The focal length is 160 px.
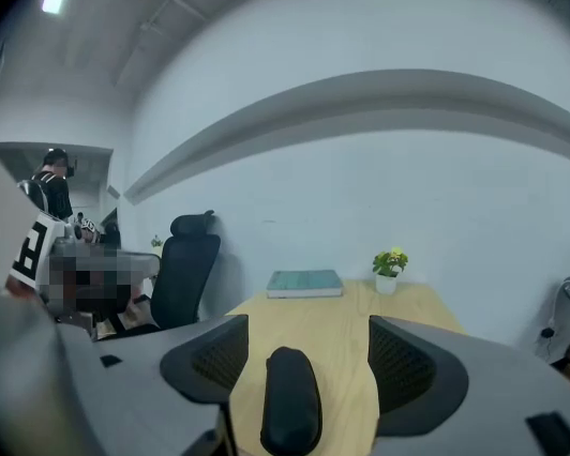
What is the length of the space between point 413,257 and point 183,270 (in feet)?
3.60

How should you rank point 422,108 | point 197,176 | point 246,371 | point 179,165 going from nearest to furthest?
point 246,371 < point 422,108 < point 197,176 < point 179,165

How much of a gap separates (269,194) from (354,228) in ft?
1.38

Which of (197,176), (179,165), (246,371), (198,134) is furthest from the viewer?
(179,165)

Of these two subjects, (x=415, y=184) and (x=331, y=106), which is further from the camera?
(x=331, y=106)

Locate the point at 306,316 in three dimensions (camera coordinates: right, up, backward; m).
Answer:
(0.055, -0.235, -0.392)

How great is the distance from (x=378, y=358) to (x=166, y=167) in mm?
1654

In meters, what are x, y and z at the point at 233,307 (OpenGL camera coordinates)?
(-0.344, -0.508, -0.964)

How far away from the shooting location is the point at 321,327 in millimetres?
339

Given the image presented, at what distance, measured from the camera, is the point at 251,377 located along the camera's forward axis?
0.21 m

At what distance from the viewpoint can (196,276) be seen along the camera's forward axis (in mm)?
760

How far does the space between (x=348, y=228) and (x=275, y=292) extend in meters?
0.37

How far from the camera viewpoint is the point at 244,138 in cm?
82.8

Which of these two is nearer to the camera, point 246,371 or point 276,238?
point 246,371

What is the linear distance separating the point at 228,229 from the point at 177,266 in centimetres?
37.2

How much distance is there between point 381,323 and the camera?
64 mm

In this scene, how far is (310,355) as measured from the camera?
0.834ft

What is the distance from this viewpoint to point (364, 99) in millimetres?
521

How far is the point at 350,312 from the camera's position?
1.265 feet

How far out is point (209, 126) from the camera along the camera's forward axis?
0.74m

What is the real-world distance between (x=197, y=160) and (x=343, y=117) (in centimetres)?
95.8

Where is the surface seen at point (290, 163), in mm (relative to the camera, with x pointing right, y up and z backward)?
(23, 293, -709)
